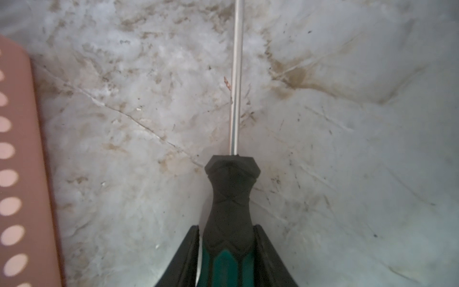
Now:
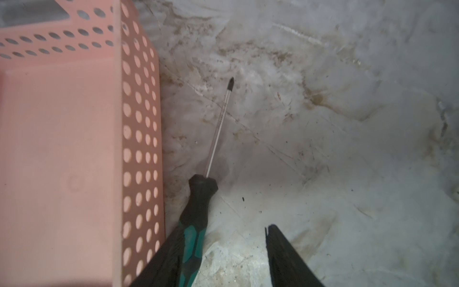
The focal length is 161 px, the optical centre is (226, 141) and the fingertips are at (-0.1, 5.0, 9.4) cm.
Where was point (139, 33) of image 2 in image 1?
out of view
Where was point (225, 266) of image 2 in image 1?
out of view
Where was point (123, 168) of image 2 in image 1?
out of view
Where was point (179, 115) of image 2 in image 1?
[73, 144]
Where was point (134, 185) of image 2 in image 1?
out of view
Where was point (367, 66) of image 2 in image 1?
[383, 0]
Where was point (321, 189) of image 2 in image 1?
[318, 239]
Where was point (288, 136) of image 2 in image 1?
[250, 152]
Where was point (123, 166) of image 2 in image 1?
out of view
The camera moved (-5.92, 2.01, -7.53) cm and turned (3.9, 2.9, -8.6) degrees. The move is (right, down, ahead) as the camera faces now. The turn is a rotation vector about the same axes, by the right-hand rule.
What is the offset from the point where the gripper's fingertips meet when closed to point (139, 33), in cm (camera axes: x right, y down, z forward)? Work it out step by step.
Same point in image 1: out of view, so can't triangulate
Depth ≈ 14.2 cm
Right of the camera ≈ -7.7 cm
Down from the camera ≈ -8.9 cm
From the fingertips = (right, down, depth) − fingertips = (-7.7, -8.9, 14.2) − (-0.1, 5.0, 9.4) = (-7.6, -13.9, 4.8) cm
Between the fingers? no
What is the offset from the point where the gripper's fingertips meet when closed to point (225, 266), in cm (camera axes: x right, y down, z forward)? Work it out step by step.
Same point in image 1: out of view, so can't triangulate
Depth ≈ 16.1 cm
Right of the camera ≈ -0.1 cm
Down from the camera ≈ 11.7 cm
From the fingertips = (right, down, depth) − fingertips = (-0.1, 11.7, 16.1) − (-0.1, 5.0, 9.4) = (0.0, 6.7, 6.7) cm
Between the fingers? no
